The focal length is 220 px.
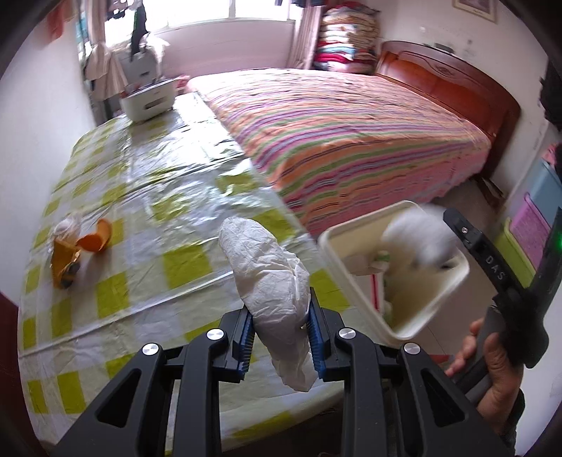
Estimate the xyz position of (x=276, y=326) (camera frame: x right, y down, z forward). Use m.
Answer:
(-0.002, 0.040, 0.093)

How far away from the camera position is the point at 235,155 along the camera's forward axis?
393mm

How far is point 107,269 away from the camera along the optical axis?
0.732 ft

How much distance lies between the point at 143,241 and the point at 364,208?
1.823 ft

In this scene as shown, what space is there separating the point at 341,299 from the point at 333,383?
0.090 m

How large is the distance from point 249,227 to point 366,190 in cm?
51.7

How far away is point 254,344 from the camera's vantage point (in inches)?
7.34

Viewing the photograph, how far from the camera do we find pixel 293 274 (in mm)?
109

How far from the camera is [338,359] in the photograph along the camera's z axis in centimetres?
6.7

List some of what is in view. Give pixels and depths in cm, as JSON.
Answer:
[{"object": "orange peel", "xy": [95, 239], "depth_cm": 22.2}, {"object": "checked tablecloth", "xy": [140, 218], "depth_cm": 28.2}, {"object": "crumpled white wad", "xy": [267, 278], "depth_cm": 10.3}]

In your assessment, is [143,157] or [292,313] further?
[143,157]

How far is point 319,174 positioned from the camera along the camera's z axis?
16.76 inches

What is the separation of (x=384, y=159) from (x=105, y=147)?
84.0 centimetres

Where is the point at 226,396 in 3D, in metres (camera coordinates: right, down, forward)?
(-0.048, 0.142, 0.151)

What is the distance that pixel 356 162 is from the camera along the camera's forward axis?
0.467 meters

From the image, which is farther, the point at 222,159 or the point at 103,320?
the point at 222,159

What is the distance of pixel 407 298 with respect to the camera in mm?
357

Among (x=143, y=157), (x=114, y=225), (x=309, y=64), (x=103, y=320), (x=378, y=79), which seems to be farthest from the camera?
(x=309, y=64)
